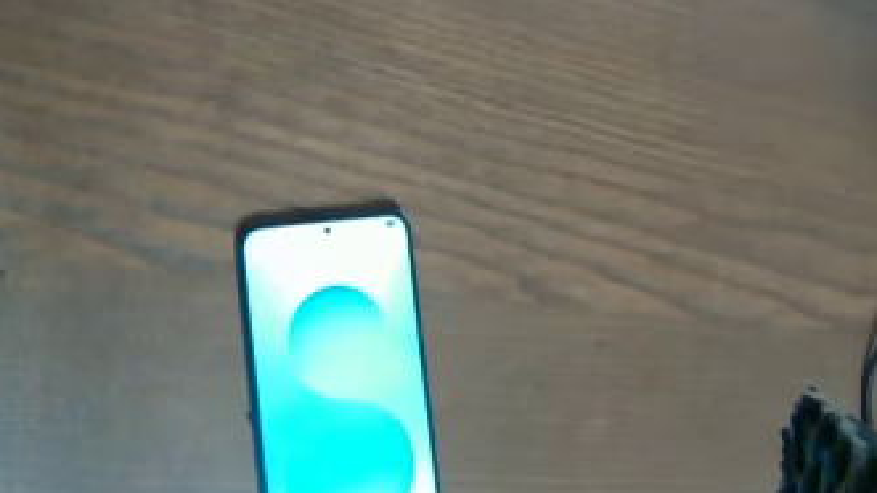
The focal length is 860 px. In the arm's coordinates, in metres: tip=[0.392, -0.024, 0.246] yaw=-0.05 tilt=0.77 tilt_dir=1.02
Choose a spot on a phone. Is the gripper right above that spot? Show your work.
Phone: pixel (335, 343)
Where the gripper would land: (93, 364)
Error right in the image ≈ 0.092 m
Error up in the image ≈ 0.010 m
Image right, in the arm's axes = (cos(yaw), sin(yaw)) = (cos(-0.05), sin(-0.05)) = (0.999, -0.050)
Image up, in the arm's axes = (-sin(yaw), cos(yaw)) = (0.050, 0.999)
Move = error right × image right + error up × image up = 0.092 × (0.999, -0.050) + 0.010 × (0.050, 0.999) = (0.092, 0.005) m
Target = tip + move = (0.392, -0.024) + (0.092, 0.005) = (0.484, -0.019) m
Distance to move = √(0.092² + 0.005²) = 0.092 m
Lined up (within 0.02 m)? 0.092 ≥ 0.02, so no
